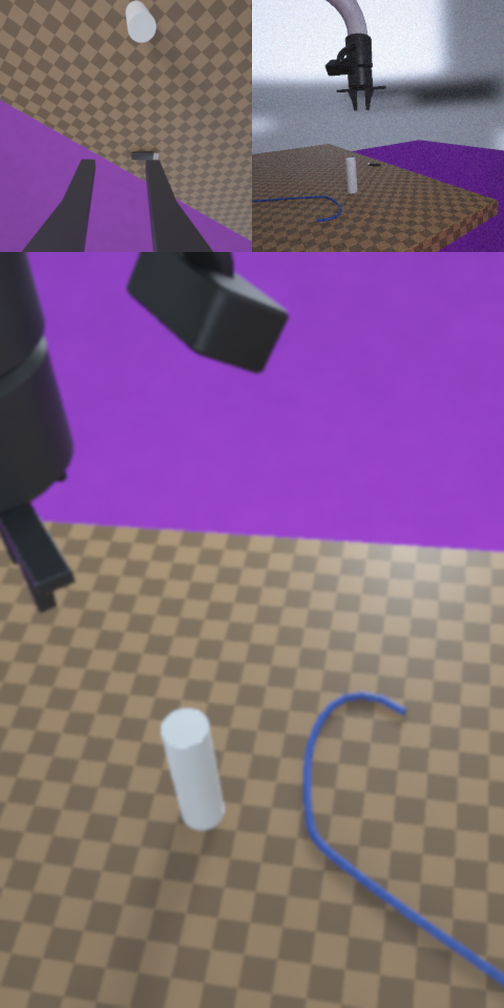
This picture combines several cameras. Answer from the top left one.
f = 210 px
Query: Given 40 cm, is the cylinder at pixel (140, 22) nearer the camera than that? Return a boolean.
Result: true
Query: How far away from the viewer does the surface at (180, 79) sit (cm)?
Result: 28.8 cm
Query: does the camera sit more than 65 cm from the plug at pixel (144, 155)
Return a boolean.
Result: false
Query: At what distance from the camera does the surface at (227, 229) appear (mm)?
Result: 2175 mm
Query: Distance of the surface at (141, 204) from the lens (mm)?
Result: 1884 mm
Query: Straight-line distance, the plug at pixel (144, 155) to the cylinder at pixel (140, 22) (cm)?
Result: 23.1 cm
